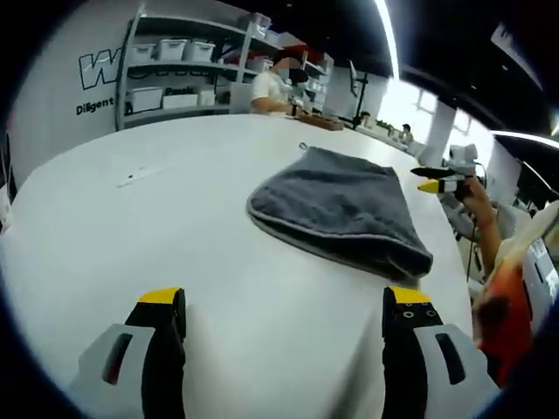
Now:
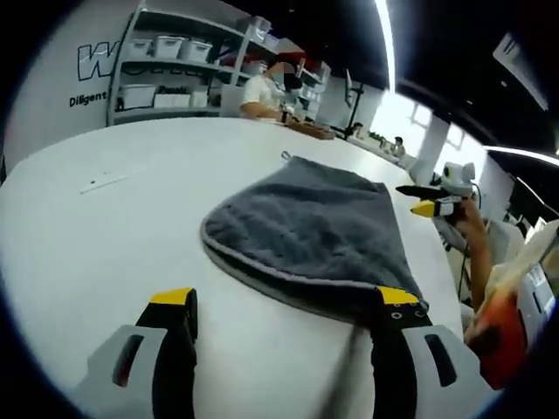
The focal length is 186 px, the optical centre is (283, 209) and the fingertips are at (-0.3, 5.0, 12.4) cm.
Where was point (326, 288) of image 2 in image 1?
[353, 241]
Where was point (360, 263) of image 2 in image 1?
[377, 223]
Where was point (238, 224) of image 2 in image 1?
[279, 200]
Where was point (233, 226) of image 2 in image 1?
[275, 202]
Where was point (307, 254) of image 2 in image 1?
[335, 220]
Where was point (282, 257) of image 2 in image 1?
[316, 223]
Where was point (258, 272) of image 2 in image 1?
[300, 233]
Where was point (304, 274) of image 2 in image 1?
[335, 232]
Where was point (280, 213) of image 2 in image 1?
[309, 192]
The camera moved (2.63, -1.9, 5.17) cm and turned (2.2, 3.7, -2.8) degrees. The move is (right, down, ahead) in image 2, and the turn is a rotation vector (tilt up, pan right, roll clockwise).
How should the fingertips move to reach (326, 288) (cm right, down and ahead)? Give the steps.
In image 1: (353, 241)
Lens distortion: too large to triangulate
Depth by eye ≈ 14.0 cm
Right of the camera ≈ 3.5 cm
Down from the camera ≈ 6.5 cm
Offset = (right, down, depth) - fingertips = (3.5, 6.5, 14.0) - (-0.3, 5.0, 12.4) = (3.8, 1.5, 1.6) cm
Between the fingers? no
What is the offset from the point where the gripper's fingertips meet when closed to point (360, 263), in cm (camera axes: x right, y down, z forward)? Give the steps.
In image 1: (377, 223)
Lens distortion: small
Corrected for the turn = (377, 223) rotated by (-2.2, -3.7, 2.8) degrees = (362, 234)
Shift in y = 234 - 263 = -29 px
Pixels from centre = 234 - 209 = 25 px
Depth = (focal length * move down - pixels from centre * move ahead) / shift = (186 * (-1.9) - 25 * 5.17) / (-29) = (-353.4 - 129.25) / (-29) = -482.65 / (-29) = 16.6 cm
Right of the camera ≈ 7.6 cm
Down from the camera ≈ 5.2 cm
Offset = (right, down, depth) - fingertips = (7.6, 5.2, 16.6) - (-0.3, 5.0, 12.4) = (7.9, 0.2, 4.2) cm
Between the fingers? no
